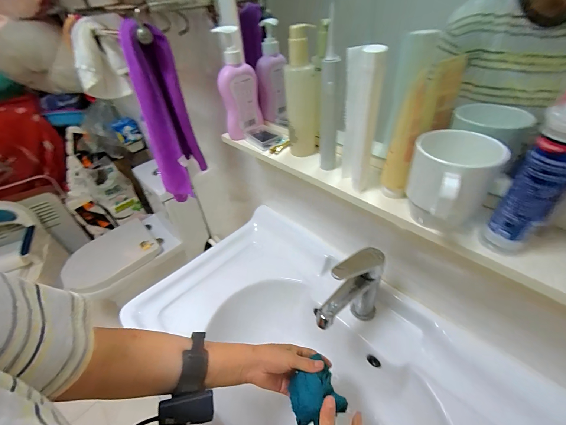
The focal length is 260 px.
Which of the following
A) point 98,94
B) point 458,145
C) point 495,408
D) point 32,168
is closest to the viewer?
point 458,145

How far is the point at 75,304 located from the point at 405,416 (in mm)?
586

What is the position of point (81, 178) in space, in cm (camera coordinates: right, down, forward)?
(-144.7, -24.2, 188.5)

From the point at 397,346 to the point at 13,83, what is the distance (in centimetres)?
258.1

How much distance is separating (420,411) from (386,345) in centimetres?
11.9

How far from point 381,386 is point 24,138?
2.466m

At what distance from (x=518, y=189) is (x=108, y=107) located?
221.9 cm

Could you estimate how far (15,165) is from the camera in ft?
5.768

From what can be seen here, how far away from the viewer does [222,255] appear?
763mm

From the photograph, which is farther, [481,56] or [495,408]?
[481,56]

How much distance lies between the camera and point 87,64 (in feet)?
2.358

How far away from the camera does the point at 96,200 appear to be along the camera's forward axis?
6.271ft

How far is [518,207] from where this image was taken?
258mm

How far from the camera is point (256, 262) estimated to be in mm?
741

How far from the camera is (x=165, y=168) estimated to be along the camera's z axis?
0.682 metres

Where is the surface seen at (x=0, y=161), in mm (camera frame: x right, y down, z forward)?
(-1851, -337, 1715)

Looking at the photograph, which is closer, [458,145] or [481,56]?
[458,145]

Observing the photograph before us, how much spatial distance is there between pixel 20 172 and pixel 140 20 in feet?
6.492

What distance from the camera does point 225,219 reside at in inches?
59.37

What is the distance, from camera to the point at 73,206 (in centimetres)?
187.3

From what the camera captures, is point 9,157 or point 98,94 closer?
point 98,94

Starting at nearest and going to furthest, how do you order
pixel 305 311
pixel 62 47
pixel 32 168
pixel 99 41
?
pixel 305 311
pixel 99 41
pixel 62 47
pixel 32 168

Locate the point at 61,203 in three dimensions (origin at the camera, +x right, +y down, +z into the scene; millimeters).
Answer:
(-1561, -61, 1843)
